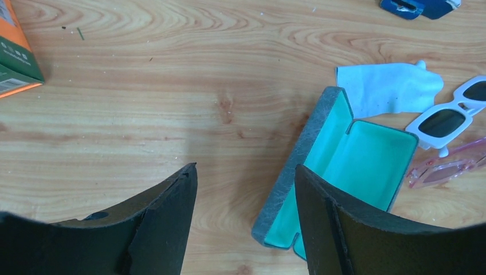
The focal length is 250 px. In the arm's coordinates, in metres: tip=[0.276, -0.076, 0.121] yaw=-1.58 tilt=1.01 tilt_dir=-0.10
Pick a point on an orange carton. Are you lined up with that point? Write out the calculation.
Orange carton: pixel (15, 57)
Spot straight below the gripper: (227, 168)
Error right in the image ≈ -0.180 m
Error up in the image ≈ 0.087 m
Image right, in the arm's axes = (cos(yaw), sin(yaw)) = (cos(-1.58), sin(-1.58)) = (-0.009, -1.000)
Image up, in the arm's axes = (-sin(yaw), cos(yaw)) = (1.000, -0.009)
Move = error right * image right + error up * image up = -0.180 * (-0.009, -1.000) + 0.087 * (1.000, -0.009) = (0.089, 0.179) m
Goal = tip + move = (0.276, -0.076) + (0.089, 0.179) = (0.365, 0.103) m
Length of the move = sqrt(0.089^2 + 0.179^2) = 0.200 m
Lined up (within 0.02 m)? 0.200 >= 0.02, so no
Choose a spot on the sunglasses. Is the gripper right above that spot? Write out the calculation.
Sunglasses: pixel (446, 169)
Spot straight below the gripper: (227, 168)
Error right in the image ≈ 0.242 m
Error up in the image ≈ 0.001 m
Image right, in the arm's axes = (cos(yaw), sin(yaw)) = (cos(-1.58), sin(-1.58)) = (-0.009, -1.000)
Image up, in the arm's axes = (-sin(yaw), cos(yaw)) = (1.000, -0.009)
Move = error right * image right + error up * image up = 0.242 * (-0.009, -1.000) + 0.001 * (1.000, -0.009) = (-0.001, -0.242) m
Goal = tip + move = (0.276, -0.076) + (-0.001, -0.242) = (0.275, -0.318) m
Length of the move = sqrt((-0.001)^2 + (-0.242)^2) = 0.242 m
Lined up (within 0.02 m)? 0.242 >= 0.02, so no
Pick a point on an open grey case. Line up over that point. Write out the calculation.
Open grey case: pixel (357, 165)
Spot straight below the gripper: (227, 168)
Error right in the image ≈ 0.134 m
Error up in the image ≈ 0.005 m
Image right, in the arm's axes = (cos(yaw), sin(yaw)) = (cos(-1.58), sin(-1.58)) = (-0.009, -1.000)
Image up, in the arm's axes = (-sin(yaw), cos(yaw)) = (1.000, -0.009)
Move = error right * image right + error up * image up = 0.134 * (-0.009, -1.000) + 0.005 * (1.000, -0.009) = (0.004, -0.134) m
Goal = tip + move = (0.276, -0.076) + (0.004, -0.134) = (0.280, -0.210) m
Length of the move = sqrt(0.004^2 + (-0.134)^2) = 0.134 m
Lined up before moving (within 0.02 m)? 0.134 >= 0.02, so no
